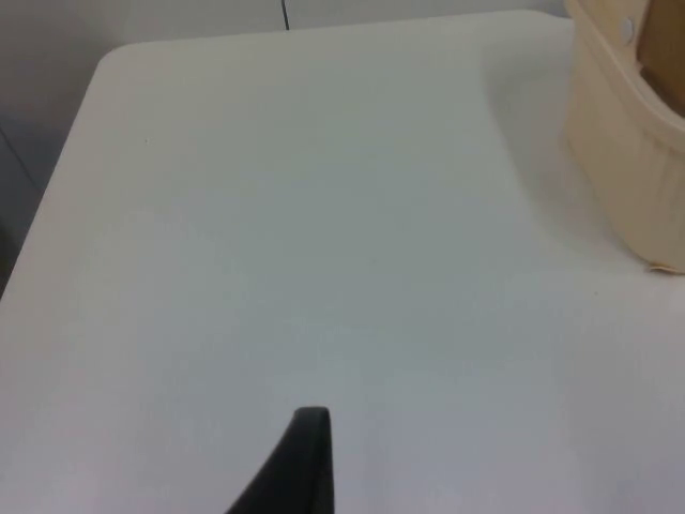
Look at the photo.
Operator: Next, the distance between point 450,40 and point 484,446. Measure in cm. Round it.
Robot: 47 cm
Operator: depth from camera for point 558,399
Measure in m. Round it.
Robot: 0.42 m
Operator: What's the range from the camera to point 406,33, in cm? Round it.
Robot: 73 cm
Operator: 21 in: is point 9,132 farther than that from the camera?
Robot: yes
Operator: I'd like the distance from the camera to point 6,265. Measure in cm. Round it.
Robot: 107 cm
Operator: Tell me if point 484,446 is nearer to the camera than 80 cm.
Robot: yes
